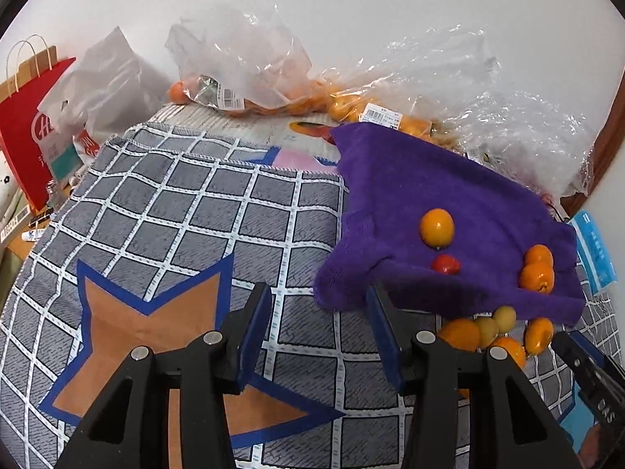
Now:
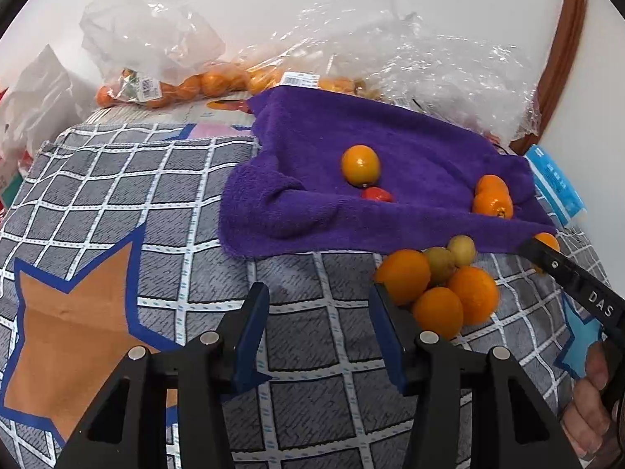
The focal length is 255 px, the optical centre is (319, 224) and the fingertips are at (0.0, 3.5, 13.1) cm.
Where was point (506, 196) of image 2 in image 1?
[550, 270]
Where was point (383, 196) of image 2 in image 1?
[454, 266]
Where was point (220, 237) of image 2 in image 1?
[316, 289]
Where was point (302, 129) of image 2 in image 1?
[386, 176]
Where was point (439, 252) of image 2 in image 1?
[488, 323]
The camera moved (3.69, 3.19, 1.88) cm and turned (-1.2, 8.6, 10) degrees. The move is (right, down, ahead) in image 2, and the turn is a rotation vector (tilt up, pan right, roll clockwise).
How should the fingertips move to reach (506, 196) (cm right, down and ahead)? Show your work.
Same point in image 1: (550, 270)
Lens distortion: too large to triangulate
Depth ≈ 19.8 cm
Right of the camera ≈ 18.3 cm
Down from the camera ≈ -2.8 cm
Offset = (right, down, depth) − fingertips = (18.3, -2.8, 19.8) − (0.0, 3.5, 13.1) = (18.3, -6.3, 6.7) cm
Would the fingertips close on that exact spot? no
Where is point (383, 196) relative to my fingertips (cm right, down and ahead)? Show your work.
Same point in image 1: (454, 266)
Lens distortion: significant, but it mostly cancels in the depth
Corrected for the turn = (454, 266) rotated by (1.2, -8.6, -10) degrees = (413, 239)
Parallax in y = 239 − 196 = 43 px
Pixels from centre = 239 − 224 = 15 px
Depth = (focal length × move down − pixels from centre × move ahead) / parallax = (255 × 3.19 − 15 × 1.88) / 43 = (813.45 − 28.2) / 43 = 785.25 / 43 = 18.3 cm
Right of the camera ≈ 4.8 cm
Down from the camera ≈ -2.1 cm
Offset = (right, down, depth) − fingertips = (4.8, -2.1, 18.3) − (0.0, 3.5, 13.1) = (4.8, -5.6, 5.2) cm
Would the fingertips close on that exact spot? no
